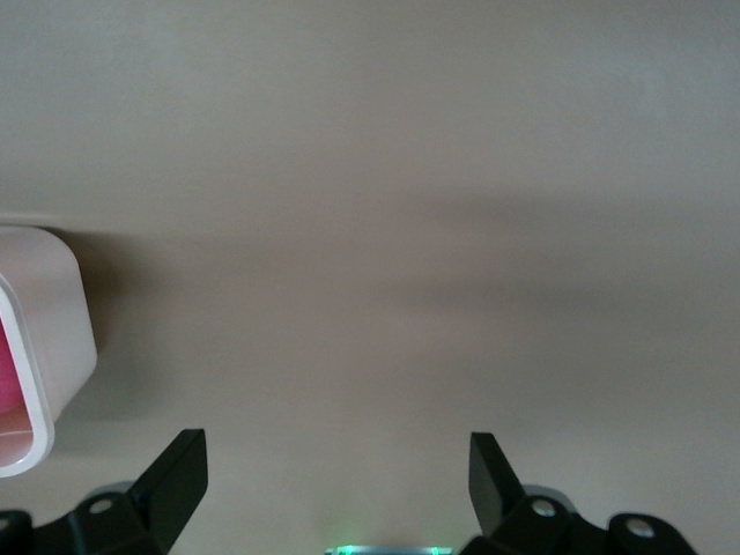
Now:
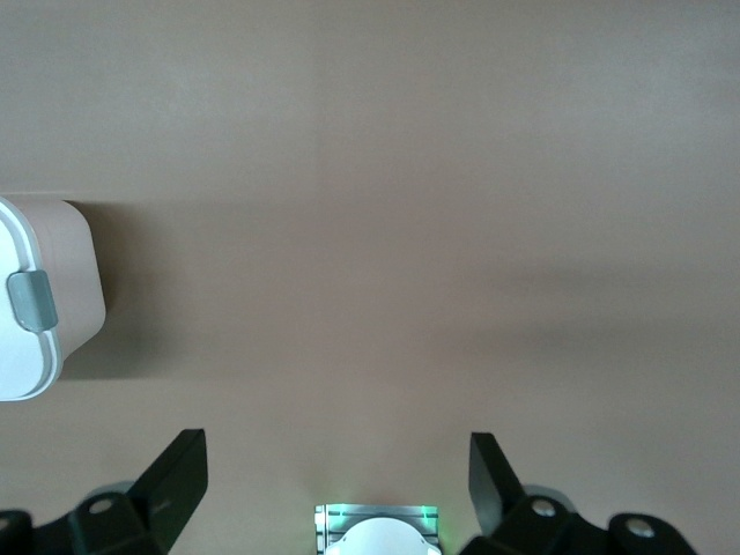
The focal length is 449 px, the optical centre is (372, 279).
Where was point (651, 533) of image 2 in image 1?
on the gripper
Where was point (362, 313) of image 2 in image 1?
[391, 362]
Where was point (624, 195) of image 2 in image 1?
[685, 253]
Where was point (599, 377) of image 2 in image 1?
[628, 429]
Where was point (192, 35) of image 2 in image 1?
[212, 37]
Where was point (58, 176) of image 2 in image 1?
[36, 196]
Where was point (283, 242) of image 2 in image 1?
[309, 284]
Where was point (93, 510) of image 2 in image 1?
on the gripper
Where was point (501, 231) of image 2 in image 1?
[551, 284]
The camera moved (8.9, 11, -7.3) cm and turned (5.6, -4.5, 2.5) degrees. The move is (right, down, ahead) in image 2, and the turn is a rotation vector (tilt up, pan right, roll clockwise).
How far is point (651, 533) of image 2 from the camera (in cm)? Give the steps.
In image 1: it moves with the camera, so can't triangulate
Depth ≈ 9.3 cm
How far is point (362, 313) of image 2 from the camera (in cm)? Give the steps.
In image 1: (391, 362)
Lens distortion: small
Without the rotation = (391, 362) rotated by (-5.6, 4.5, -2.5) degrees = (432, 407)
Shift in y = 407 - 313 = 94 px
Pixels from centre = 407 - 279 = 128 px
Depth = (focal length · move down - pixels from centre · move ahead) / shift = (449 · 11 - 128 · (-7.3)) / 94 = (4939 - (-934.4)) / 94 = 5873.4 / 94 = 62.5 cm
